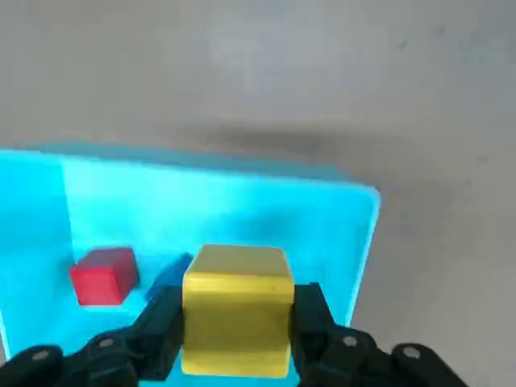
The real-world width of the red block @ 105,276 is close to 68 millimeters.
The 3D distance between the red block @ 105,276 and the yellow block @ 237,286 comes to 251 millimeters.
